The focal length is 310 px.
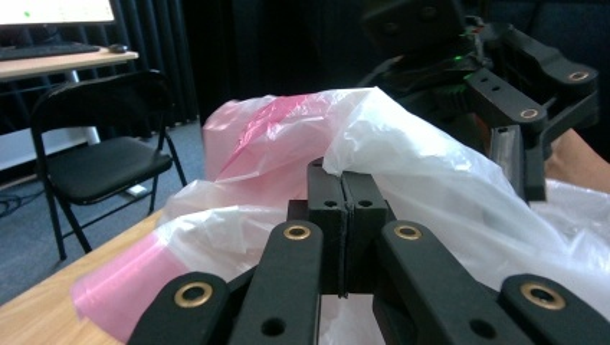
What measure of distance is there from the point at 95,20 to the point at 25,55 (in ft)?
1.416

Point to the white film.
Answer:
[402, 157]

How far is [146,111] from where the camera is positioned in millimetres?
1064

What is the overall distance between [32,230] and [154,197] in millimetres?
539

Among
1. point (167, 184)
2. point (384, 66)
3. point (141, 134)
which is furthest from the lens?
point (141, 134)

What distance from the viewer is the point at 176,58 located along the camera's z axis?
8.207 ft

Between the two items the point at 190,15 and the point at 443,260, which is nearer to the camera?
the point at 443,260

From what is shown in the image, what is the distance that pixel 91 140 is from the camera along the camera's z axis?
171.2 cm

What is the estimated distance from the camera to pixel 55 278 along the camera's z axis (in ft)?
1.550

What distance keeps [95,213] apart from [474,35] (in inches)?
70.85

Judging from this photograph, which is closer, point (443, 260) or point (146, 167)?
point (443, 260)

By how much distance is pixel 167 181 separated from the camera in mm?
1810

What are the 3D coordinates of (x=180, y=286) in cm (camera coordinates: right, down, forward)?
(-2.3, 2.2, 5.9)

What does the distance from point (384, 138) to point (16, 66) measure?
1784 mm

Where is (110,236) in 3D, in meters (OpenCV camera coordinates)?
(-0.878, 0.293, 1.405)

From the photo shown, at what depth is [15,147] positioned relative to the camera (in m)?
1.502

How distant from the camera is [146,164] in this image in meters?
1.125

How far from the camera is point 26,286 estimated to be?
3.806ft
